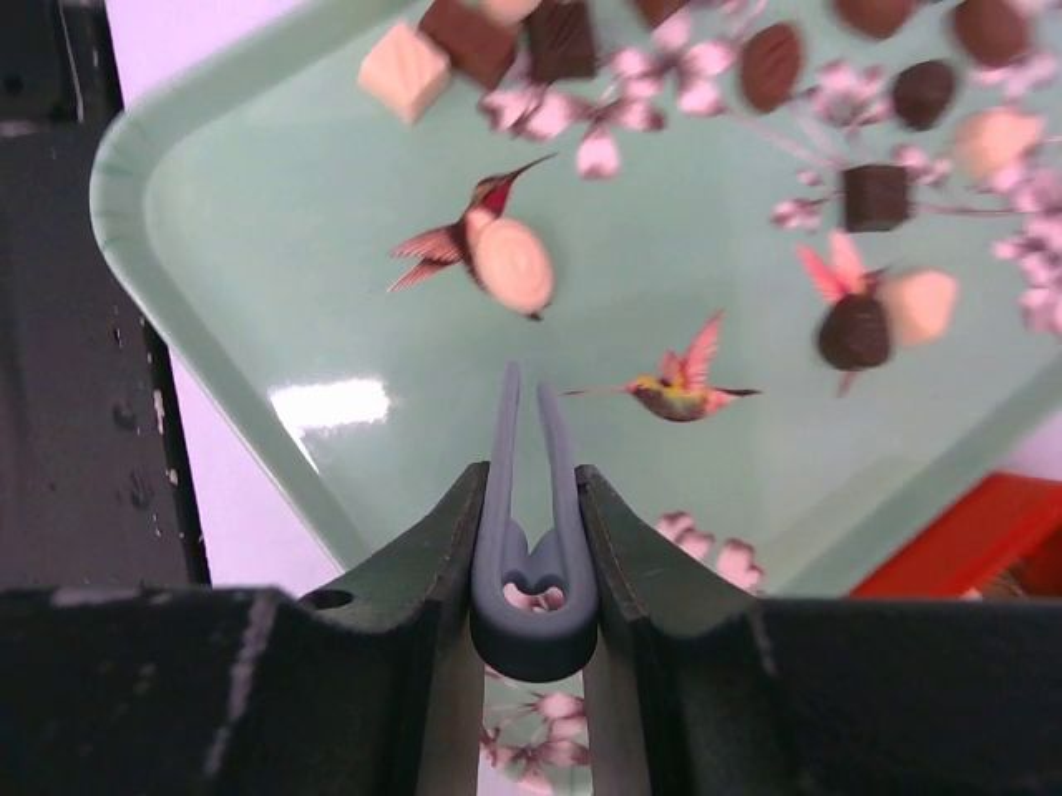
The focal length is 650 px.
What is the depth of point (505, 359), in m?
0.257
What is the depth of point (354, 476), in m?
0.247
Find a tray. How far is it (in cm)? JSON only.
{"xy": [256, 189], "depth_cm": 24.1}
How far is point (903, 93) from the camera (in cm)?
28.1
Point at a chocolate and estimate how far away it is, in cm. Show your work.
Pixel: (558, 62)
Endpoints: (528, 43), (592, 36)
Size in pixels = sqrt((592 - 528)^2 + (43 - 36)^2) = 64 px
Actual size: about 2.5 cm
Depth = focal length * actual size / size in pixels = 650 * 2.5 / 64 = 25.4 cm
